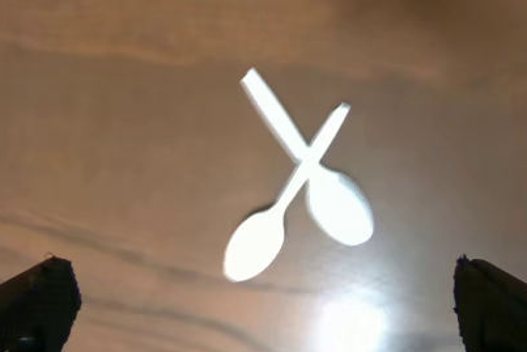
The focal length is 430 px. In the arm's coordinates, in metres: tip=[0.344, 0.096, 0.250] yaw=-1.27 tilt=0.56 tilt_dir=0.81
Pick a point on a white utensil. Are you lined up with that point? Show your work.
White utensil: at (255, 241)
Spot straight below the gripper: (355, 183)
Error right in the image ≈ -0.082 m
Error up in the image ≈ -0.051 m
Image right, in the arm's axes = (cos(yaw), sin(yaw)) = (cos(-1.27), sin(-1.27)) = (0.296, -0.955)
Image up, in the arm's axes = (-sin(yaw), cos(yaw)) = (0.955, 0.296)
Move = error right · image right + error up · image up = -0.082 · (0.296, -0.955) + (-0.051) · (0.955, 0.296) = (-0.073, 0.063) m
Goal = tip + move = (0.344, 0.096) + (-0.073, 0.063) = (0.271, 0.159) m
Length of the move = √((-0.073)² + 0.063²) = 0.096 m
Lined up (within 0.02 m)? 0.096 ≥ 0.02, so no
